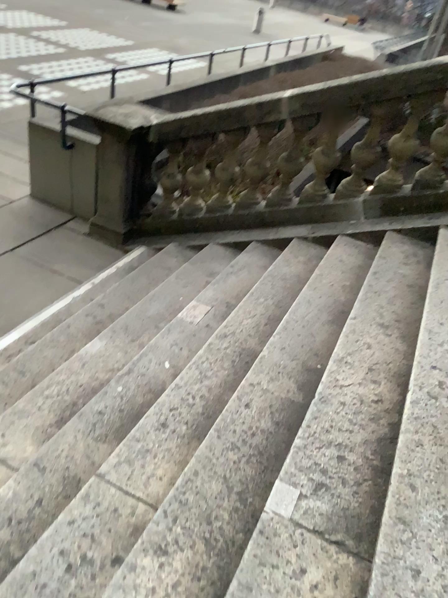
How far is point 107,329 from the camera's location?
307 centimetres

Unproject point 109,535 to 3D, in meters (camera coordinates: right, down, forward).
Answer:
(-0.38, 0.81, 1.65)

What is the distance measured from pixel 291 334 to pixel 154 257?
1944 millimetres

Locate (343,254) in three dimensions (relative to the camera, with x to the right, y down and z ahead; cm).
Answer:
(82, -26, 340)

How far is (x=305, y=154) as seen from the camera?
3783 millimetres

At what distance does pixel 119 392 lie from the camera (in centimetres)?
241

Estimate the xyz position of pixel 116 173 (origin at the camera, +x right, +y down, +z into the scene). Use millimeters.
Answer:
(-925, -1038, 4289)

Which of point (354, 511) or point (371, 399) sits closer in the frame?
point (354, 511)

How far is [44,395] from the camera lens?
2.52 m

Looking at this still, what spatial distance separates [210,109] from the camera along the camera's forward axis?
3.84 meters

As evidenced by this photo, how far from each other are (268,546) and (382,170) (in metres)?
2.93

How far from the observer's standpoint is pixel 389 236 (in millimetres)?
3529

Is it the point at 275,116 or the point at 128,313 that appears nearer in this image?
the point at 128,313

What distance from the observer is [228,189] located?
4184mm

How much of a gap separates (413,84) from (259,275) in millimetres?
1612

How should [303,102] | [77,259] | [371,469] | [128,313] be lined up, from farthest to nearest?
[77,259]
[303,102]
[128,313]
[371,469]

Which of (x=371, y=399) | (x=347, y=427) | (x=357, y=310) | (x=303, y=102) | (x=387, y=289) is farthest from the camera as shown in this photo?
(x=303, y=102)

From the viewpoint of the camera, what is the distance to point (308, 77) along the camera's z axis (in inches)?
139

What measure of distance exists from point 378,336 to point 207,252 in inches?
77.1

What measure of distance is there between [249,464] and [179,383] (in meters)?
0.62

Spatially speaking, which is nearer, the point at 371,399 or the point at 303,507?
the point at 303,507

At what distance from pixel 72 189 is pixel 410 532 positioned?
4290mm

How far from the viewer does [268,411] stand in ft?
6.77
